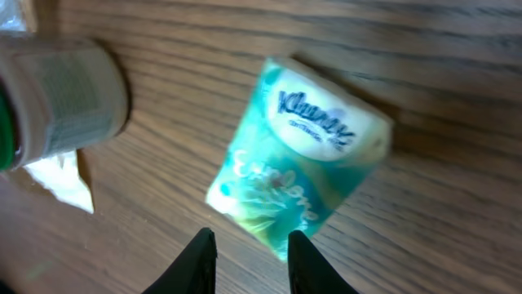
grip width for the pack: 4.9 cm
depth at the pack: 9.4 cm
